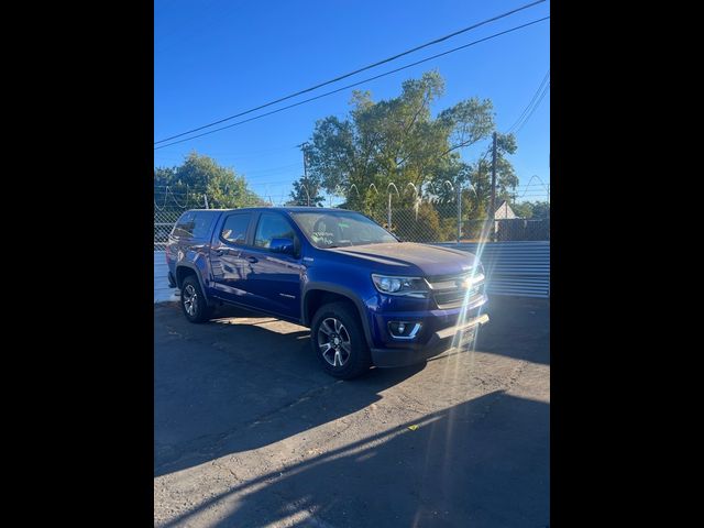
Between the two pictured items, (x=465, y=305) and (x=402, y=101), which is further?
(x=402, y=101)

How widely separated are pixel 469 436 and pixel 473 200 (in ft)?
102

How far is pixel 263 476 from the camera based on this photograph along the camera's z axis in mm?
2771

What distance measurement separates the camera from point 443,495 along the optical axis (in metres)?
2.54

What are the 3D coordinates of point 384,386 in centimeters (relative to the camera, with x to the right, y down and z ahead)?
(34, 127, 427)

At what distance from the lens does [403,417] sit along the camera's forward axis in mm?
3598

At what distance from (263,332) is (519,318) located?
4424mm

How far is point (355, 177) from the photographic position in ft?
113

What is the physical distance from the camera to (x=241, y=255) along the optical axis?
574 cm

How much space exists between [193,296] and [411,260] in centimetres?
452

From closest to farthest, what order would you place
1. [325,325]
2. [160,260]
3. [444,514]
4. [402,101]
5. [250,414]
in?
[444,514]
[250,414]
[325,325]
[160,260]
[402,101]

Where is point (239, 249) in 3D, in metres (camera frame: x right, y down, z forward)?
(-1.59, -0.21, 5.82)

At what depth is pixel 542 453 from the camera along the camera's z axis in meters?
2.98

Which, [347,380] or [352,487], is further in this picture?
[347,380]

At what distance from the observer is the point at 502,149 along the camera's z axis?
1141 inches

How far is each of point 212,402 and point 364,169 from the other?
31616 millimetres

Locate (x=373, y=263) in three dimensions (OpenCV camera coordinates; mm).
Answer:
(216, -6, 4148)

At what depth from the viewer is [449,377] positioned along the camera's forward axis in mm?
4496

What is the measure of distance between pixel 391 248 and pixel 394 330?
1.29m

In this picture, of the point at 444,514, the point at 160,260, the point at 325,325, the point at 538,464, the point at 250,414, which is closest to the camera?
the point at 444,514

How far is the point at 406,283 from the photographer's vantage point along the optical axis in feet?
13.1

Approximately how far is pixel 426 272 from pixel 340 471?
199 centimetres
